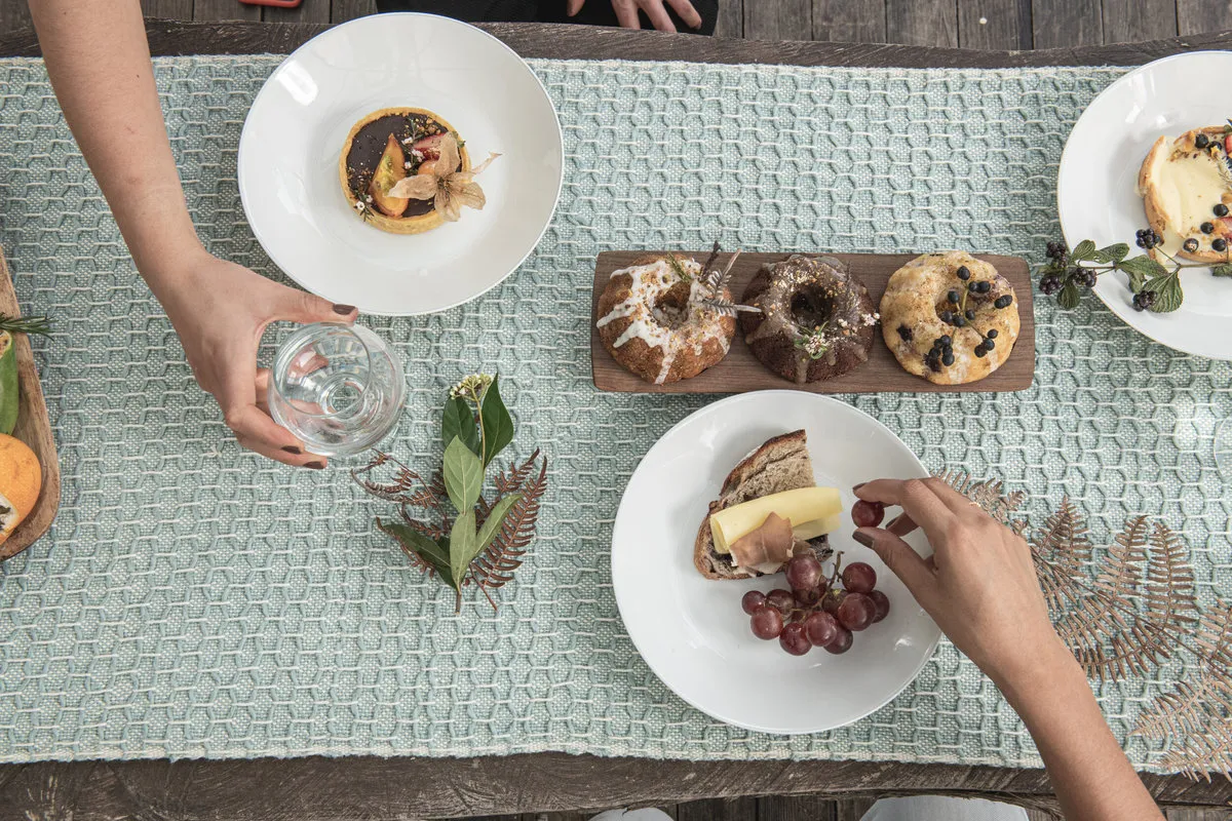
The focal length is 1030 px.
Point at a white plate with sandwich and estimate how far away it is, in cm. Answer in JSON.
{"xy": [716, 585], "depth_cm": 72.8}
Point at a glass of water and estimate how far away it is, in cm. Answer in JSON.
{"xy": [337, 388], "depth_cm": 72.3}
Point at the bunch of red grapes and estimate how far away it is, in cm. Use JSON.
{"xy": [820, 599], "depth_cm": 70.0}
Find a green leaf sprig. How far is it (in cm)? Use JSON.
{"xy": [1111, 259], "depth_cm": 73.4}
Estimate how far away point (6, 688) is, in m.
0.718
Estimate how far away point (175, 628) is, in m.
0.727
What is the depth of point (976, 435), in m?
0.763
